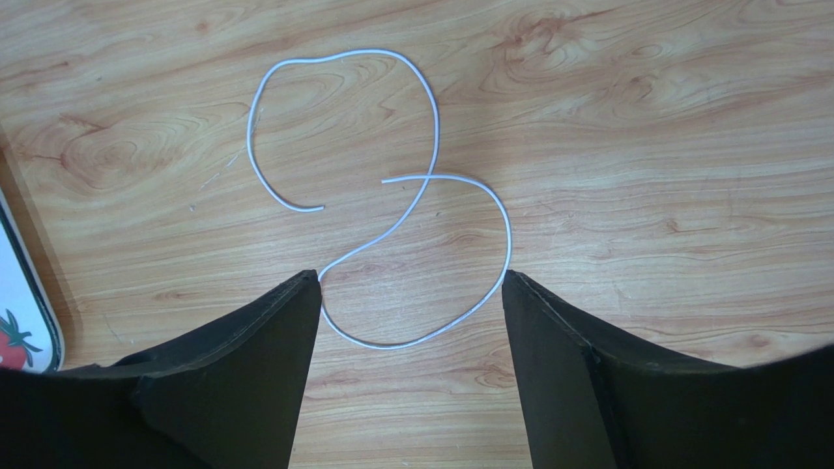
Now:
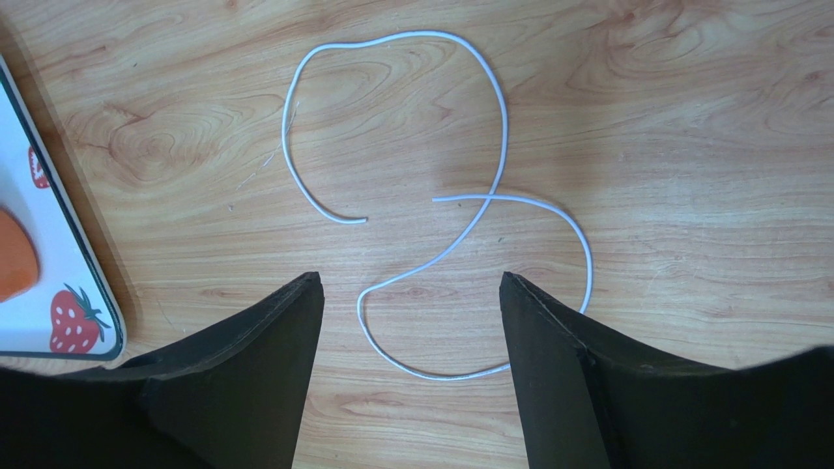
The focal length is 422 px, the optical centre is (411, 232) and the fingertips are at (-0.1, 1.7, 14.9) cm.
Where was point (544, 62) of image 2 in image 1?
[462, 72]
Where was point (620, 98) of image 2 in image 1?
[518, 97]
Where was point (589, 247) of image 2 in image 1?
[506, 213]
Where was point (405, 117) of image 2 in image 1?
[356, 117]
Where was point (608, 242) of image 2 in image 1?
[520, 208]
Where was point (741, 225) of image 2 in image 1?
[608, 186]
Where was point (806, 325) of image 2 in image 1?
[658, 257]
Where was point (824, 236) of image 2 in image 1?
[659, 189]
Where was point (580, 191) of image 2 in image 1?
[496, 169]
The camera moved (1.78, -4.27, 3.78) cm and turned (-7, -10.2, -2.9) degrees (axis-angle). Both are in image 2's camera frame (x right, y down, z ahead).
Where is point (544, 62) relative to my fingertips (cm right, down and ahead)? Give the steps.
Same point in image 1: (462, 72)
Lens distortion: small
Corrected for the turn = (462, 72) rotated by (7, 10.2, 2.9) degrees = (557, 7)
Shift in y = 7 - 62 = -55 px
Pixels from centre = 7 - 232 = -225 px
Depth = (focal length * move down - pixels from centre * move ahead) / shift = (422 * (-4.27) - (-225) * 3.78) / (-55) = (-1801.94 - (-850.5)) / (-55) = -951.44 / (-55) = 17.3 cm
Right of the camera = (x - centre x) * depth / focal length = (544 - 411) * 17.3 / 422 = 5.5 cm
Down from the camera = (y - centre y) * depth / focal length = (62 - 232) * 17.3 / 422 = -7.0 cm
Offset = (right, down, depth) - fingertips = (5.5, -7.0, 17.3) - (-0.1, 1.7, 14.9) = (5.6, -8.7, 2.4) cm
Between the fingers? no
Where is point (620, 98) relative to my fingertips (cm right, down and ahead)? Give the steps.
Same point in image 1: (518, 97)
Lens distortion: small
Corrected for the turn = (518, 97) rotated by (7, 10.2, 2.9) degrees = (620, 34)
Shift in y = 34 - 98 = -64 px
Pixels from centre = 34 - 232 = -198 px
Depth = (focal length * move down - pixels from centre * move ahead) / shift = (422 * (-4.27) - (-198) * 3.78) / (-64) = (-1801.94 - (-748.44)) / (-64) = -1053.5 / (-64) = 16.5 cm
Right of the camera = (x - centre x) * depth / focal length = (620 - 411) * 16.5 / 422 = 8.2 cm
Down from the camera = (y - centre y) * depth / focal length = (98 - 232) * 16.5 / 422 = -5.2 cm
Offset = (right, down, depth) - fingertips = (8.2, -5.2, 16.5) - (-0.1, 1.7, 14.9) = (8.3, -6.9, 1.6) cm
Between the fingers? no
